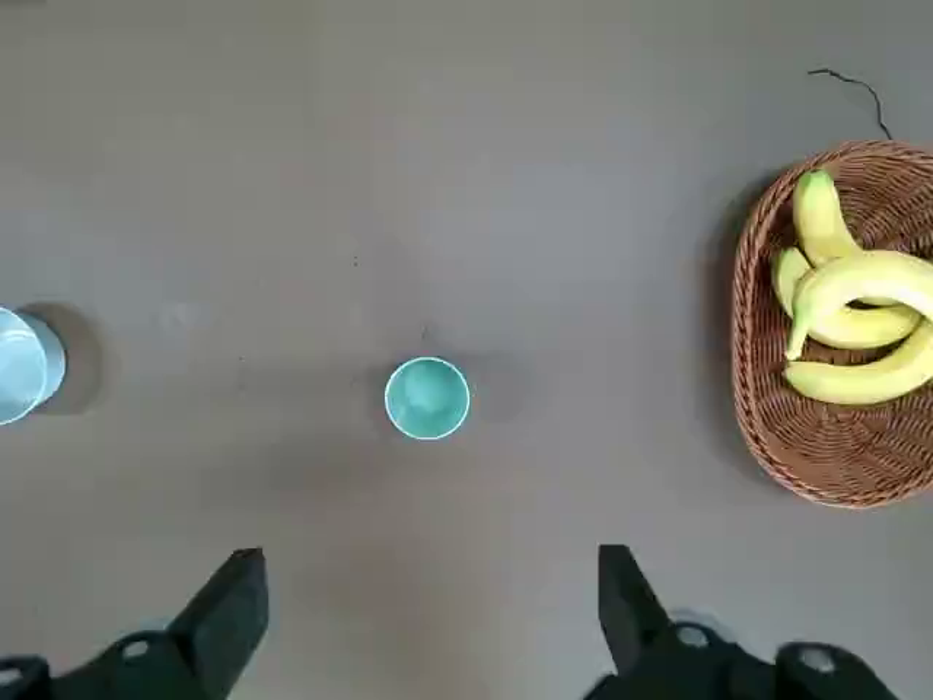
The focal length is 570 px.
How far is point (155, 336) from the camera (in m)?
0.588
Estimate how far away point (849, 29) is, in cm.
56.1
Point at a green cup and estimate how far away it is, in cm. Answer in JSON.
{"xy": [426, 393], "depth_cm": 58.3}
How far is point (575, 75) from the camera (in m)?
0.565
